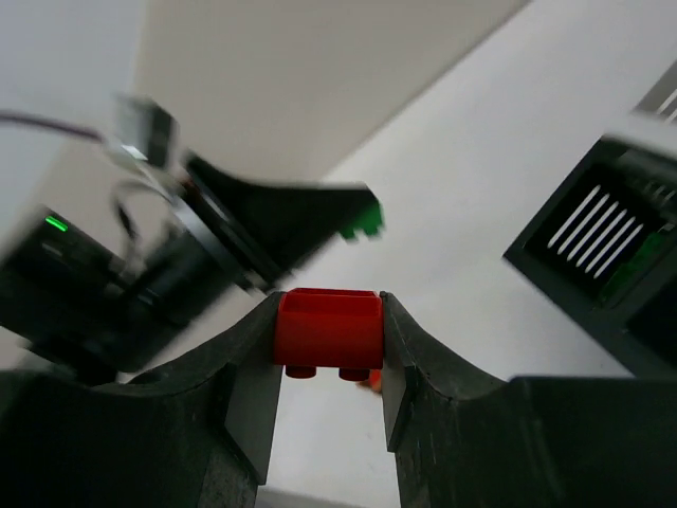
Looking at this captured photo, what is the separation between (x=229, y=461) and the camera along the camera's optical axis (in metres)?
0.08

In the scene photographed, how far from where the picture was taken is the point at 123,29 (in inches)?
30.47

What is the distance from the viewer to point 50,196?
83.8 centimetres

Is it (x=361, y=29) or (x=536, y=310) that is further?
(x=361, y=29)

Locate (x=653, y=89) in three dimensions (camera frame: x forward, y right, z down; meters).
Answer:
(0.257, 0.191, -0.101)

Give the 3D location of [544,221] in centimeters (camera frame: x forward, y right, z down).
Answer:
(28.7, 13.6, -2.0)

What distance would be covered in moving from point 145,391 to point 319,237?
0.20 m

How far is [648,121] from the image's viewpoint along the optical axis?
245 mm

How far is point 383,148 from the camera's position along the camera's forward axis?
2.593 feet

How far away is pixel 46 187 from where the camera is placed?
836 millimetres

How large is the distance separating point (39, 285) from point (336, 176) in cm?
72.4

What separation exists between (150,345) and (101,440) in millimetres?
253

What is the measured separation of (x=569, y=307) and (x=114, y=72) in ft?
3.15

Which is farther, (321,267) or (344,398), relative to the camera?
(321,267)

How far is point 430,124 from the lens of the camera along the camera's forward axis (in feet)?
2.26

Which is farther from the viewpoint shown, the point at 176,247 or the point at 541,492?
the point at 176,247

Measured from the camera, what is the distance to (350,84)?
31.83 inches

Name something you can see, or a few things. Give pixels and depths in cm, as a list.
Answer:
- red lego (328,330): 12.3 cm
